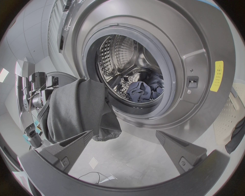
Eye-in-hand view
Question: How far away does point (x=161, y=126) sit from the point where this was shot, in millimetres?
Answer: 214 mm

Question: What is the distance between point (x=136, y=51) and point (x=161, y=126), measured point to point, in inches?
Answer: 16.0 in

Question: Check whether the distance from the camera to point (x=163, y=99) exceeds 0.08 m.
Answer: yes

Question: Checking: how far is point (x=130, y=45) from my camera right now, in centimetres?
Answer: 33.9 cm

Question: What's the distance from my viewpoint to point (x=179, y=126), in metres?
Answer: 0.155 m

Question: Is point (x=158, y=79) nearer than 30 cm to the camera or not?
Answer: no

